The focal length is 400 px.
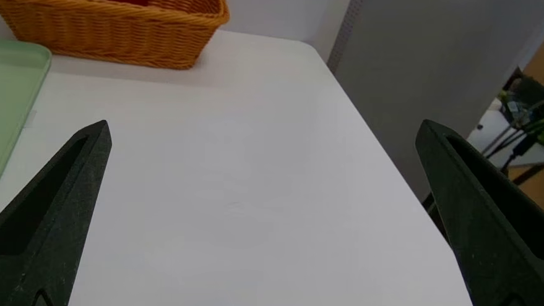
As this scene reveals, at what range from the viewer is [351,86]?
907 mm

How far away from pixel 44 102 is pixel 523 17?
2.792 ft

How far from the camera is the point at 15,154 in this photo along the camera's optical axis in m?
0.336

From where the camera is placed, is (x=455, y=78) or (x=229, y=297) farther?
(x=455, y=78)

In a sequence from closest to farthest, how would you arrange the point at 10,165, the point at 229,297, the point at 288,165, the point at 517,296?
the point at 517,296, the point at 229,297, the point at 10,165, the point at 288,165

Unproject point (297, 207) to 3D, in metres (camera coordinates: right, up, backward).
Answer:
(0.022, -0.051, -0.382)

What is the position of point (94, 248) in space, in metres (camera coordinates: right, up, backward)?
(-0.132, -0.071, -0.287)

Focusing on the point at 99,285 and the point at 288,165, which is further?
the point at 288,165

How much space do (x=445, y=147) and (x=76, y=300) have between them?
247 millimetres

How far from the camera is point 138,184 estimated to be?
13.76 inches

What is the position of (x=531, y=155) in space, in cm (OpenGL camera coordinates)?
(67.5, -0.6, -112.6)

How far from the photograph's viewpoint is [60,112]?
39.7 centimetres

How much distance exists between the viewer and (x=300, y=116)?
515 mm

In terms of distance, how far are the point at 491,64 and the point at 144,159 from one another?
0.761m

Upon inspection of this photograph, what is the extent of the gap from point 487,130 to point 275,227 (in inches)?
41.42

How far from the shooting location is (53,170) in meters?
0.089

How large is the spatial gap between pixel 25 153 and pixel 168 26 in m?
0.220

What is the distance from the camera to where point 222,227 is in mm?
337

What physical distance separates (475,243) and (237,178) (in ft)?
1.012

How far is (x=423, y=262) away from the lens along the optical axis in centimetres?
36.9

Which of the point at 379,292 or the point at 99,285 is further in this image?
the point at 379,292

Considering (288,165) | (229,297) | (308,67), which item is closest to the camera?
(229,297)

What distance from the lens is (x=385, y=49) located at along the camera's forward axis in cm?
85.8
